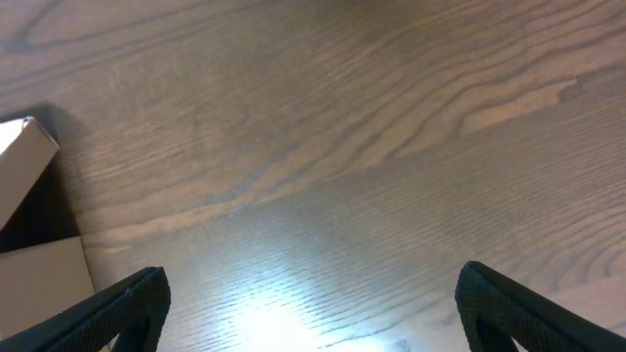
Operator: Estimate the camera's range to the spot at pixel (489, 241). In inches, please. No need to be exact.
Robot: 12 in.
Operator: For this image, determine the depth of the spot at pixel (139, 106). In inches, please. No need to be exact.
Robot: 13 in.
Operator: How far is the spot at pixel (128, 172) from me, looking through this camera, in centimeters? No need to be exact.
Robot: 33 cm.
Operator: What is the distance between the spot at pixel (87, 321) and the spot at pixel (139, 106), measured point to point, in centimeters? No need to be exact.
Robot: 32 cm.
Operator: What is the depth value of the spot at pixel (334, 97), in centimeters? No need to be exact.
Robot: 32 cm.
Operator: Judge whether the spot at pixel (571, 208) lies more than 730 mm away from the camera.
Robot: No.
